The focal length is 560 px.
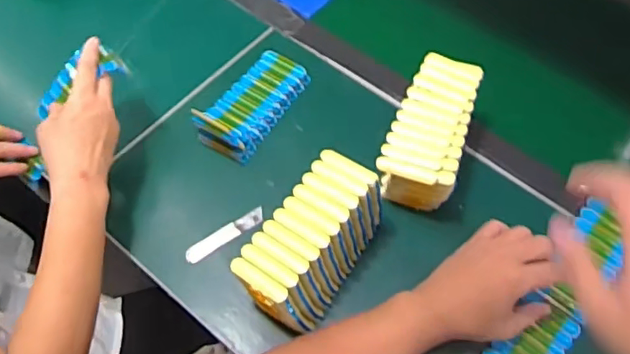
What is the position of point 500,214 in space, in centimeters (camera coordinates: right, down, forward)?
(21.2, 4.2, 63.8)

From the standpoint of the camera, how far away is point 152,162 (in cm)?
65.9

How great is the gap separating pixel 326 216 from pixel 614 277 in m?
0.250

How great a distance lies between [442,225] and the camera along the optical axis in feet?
2.079

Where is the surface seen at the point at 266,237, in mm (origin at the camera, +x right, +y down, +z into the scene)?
(-46, 57, 528)

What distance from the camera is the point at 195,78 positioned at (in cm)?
77.6

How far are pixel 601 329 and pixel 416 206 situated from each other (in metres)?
0.281

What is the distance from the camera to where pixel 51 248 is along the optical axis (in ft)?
1.716

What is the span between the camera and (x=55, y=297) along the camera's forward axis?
50.0 cm

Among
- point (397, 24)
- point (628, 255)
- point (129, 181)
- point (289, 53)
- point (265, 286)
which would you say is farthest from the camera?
point (397, 24)

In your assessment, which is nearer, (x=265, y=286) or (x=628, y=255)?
(x=628, y=255)

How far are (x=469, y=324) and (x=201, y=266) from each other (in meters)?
0.283

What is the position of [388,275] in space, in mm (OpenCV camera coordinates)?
(80, 107, 605)

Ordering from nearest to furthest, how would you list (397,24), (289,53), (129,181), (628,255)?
(628,255) < (129,181) < (289,53) < (397,24)

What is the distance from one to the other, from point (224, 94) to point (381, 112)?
20.0 centimetres

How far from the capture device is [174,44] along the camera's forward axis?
757mm

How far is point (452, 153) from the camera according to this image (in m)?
0.576

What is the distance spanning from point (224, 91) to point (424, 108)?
0.255m

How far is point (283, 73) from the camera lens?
2.345ft

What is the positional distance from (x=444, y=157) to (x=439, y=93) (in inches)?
3.13

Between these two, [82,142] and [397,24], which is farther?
[397,24]

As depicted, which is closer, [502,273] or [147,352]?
[502,273]

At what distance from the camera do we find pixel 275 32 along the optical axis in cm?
76.3
